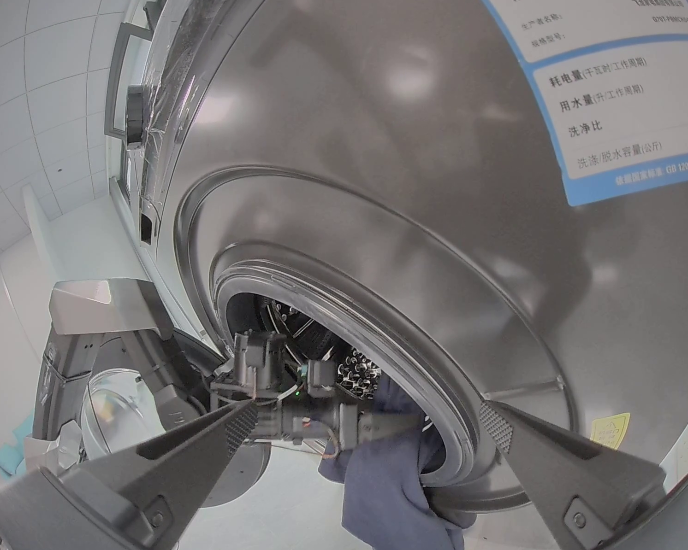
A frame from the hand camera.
Find the depth of point (344, 189). Give it in inches. Answer in JSON.
Answer: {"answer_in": 3.6}
camera distance: point (437, 479) less than point (287, 273)? Answer in JSON.
Answer: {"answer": false}
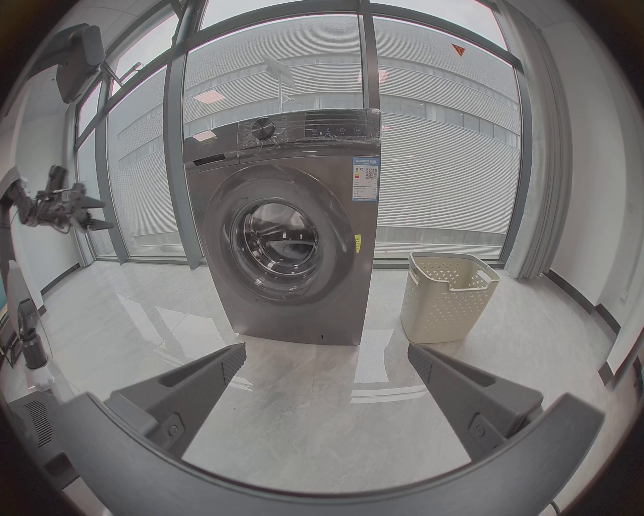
Find the depth of point (462, 180). Give it in inches. Answer in JSON.
Answer: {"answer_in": 39.3}
camera distance: point (262, 338) less than point (273, 304)? Answer in JSON.
Answer: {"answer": false}
